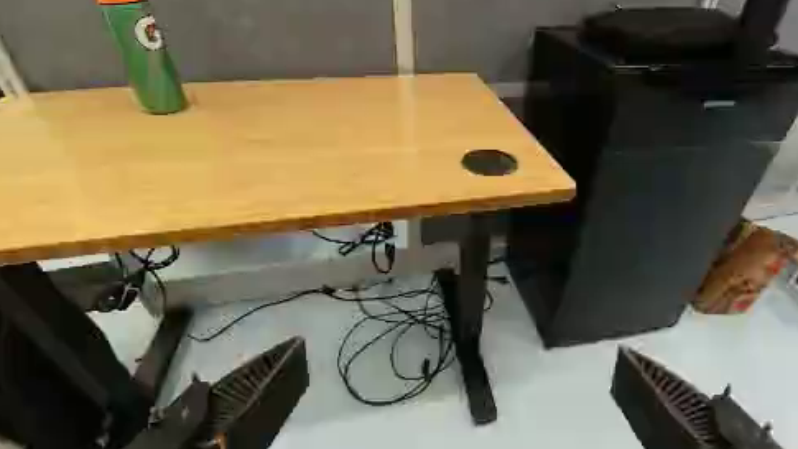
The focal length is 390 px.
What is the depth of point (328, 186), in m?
0.576
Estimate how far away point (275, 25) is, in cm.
89.3
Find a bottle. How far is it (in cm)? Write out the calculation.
Pixel: (148, 56)
Edges: (122, 54), (163, 36)
Size in the image = sqrt((163 - 122)^2 + (54 - 36)^2) = 45 px
Actual size: about 7.4 cm
Distance = focal length * actual size / size in the image = 390 * 7.4 / 45 = 64.1 cm
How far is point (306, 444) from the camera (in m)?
0.967
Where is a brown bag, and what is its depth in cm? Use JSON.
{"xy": [736, 267], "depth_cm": 121.9}
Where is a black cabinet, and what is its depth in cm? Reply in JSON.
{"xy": [644, 166], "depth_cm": 83.0}
